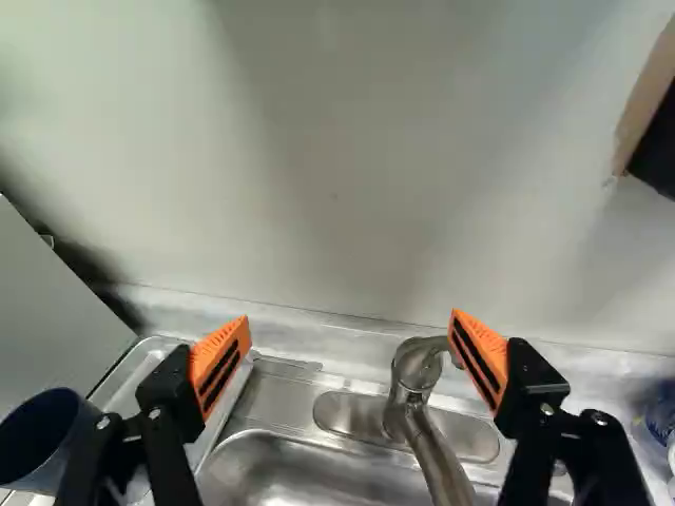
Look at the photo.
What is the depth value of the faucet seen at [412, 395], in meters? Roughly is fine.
Around 0.26 meters.
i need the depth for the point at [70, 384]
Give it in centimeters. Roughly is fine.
Around 36 centimeters.
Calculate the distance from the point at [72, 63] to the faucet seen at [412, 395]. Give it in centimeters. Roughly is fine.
Around 47 centimeters.
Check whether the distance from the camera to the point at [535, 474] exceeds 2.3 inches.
Yes.
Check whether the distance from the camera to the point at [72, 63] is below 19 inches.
Yes.
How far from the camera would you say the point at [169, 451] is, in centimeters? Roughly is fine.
Around 9 centimeters.
